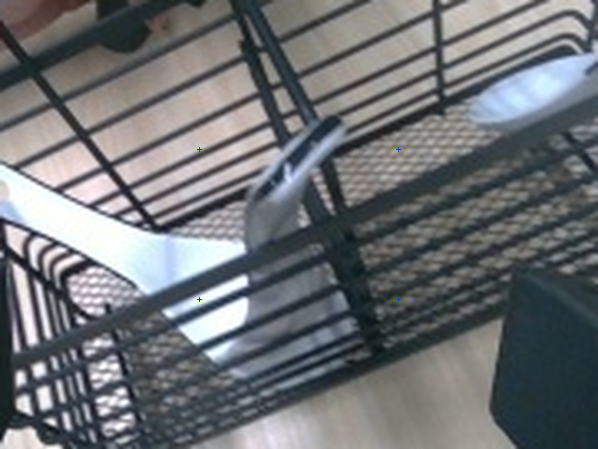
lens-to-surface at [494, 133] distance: 28.7 cm
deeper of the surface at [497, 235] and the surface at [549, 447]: The surface at [497, 235]
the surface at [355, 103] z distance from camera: 30.7 cm
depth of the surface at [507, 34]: 30.8 cm
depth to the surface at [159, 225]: 29.4 cm
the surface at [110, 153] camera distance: 32.3 cm
